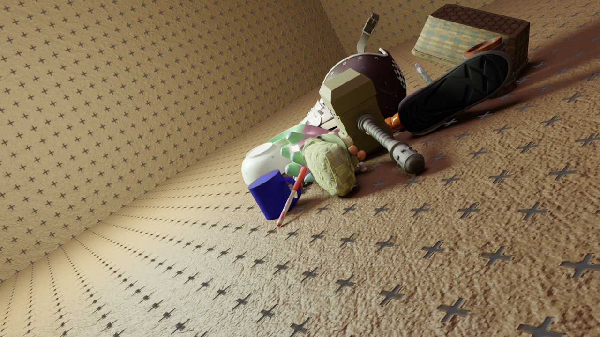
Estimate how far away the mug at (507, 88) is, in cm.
94.3
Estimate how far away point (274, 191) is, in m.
0.913
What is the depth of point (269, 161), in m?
1.155
